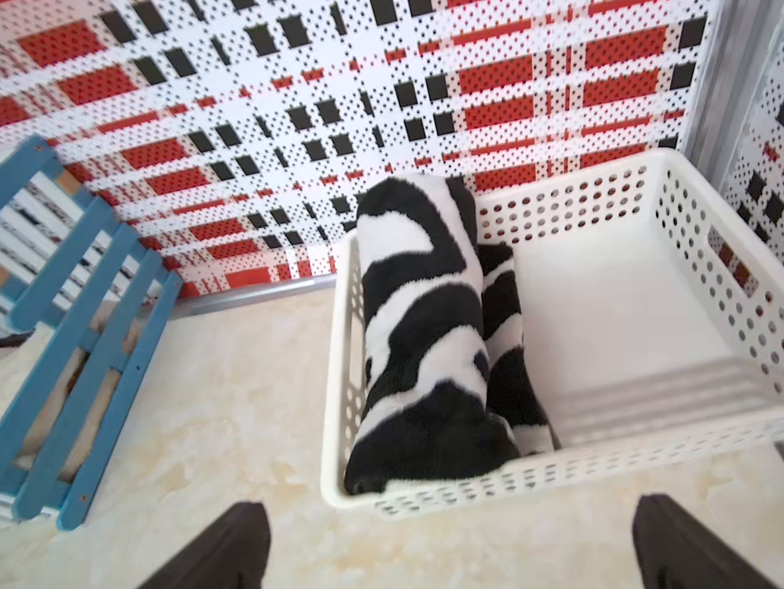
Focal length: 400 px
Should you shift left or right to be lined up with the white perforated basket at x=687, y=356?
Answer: right
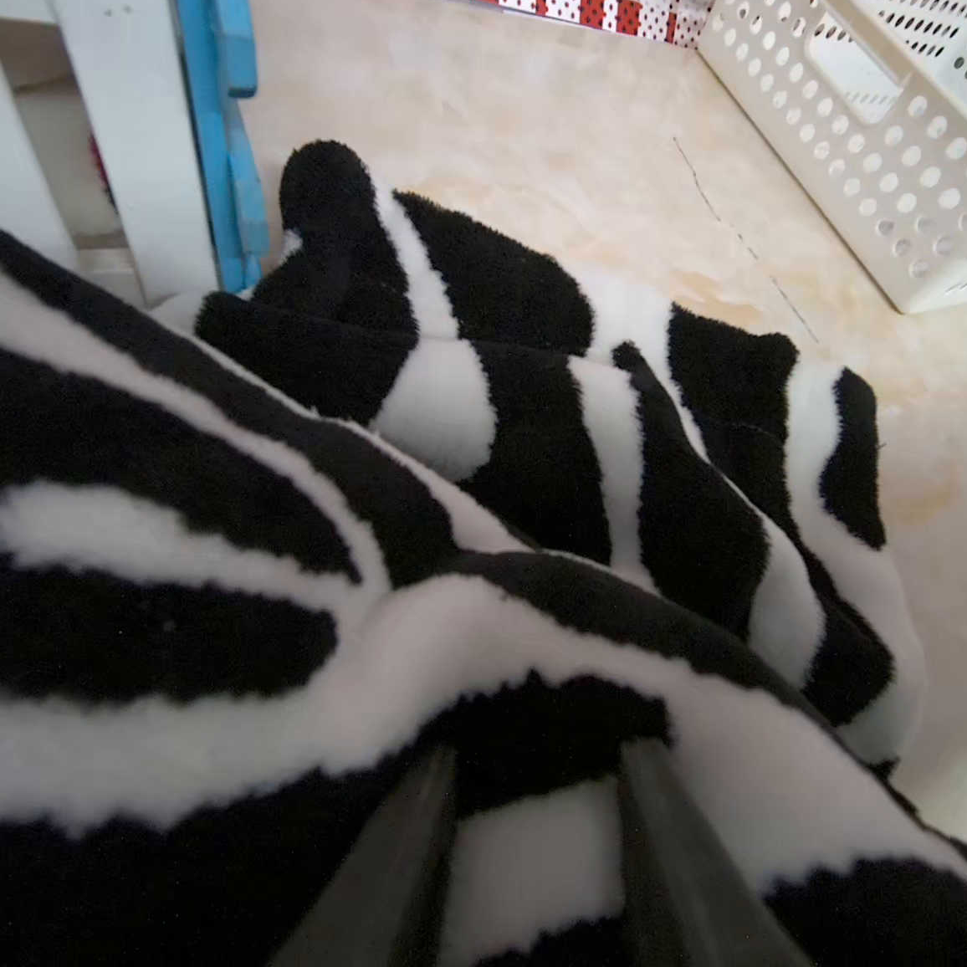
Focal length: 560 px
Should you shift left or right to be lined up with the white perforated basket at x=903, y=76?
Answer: right
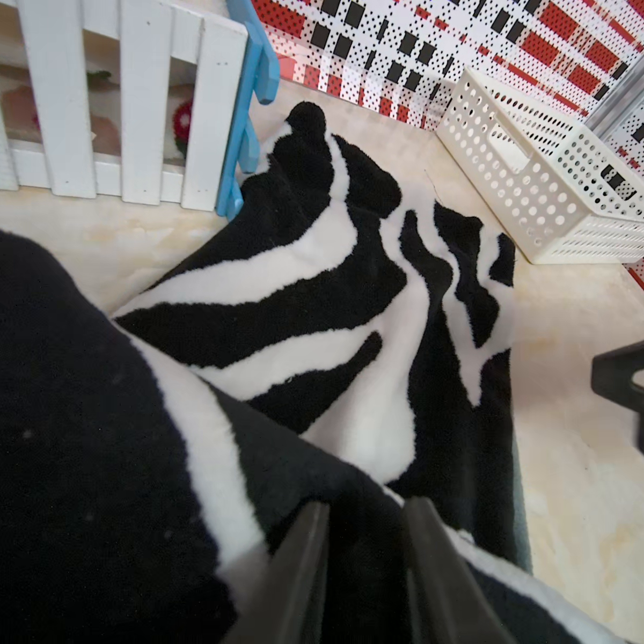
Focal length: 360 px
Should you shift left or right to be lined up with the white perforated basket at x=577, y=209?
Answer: right
